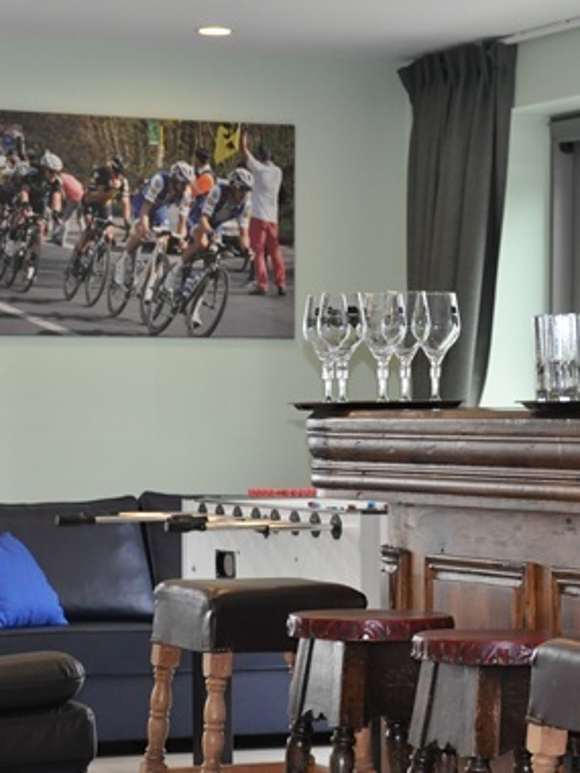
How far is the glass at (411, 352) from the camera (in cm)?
568.0
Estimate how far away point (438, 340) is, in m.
5.551
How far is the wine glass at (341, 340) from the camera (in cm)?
562.0
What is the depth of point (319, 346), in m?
5.661
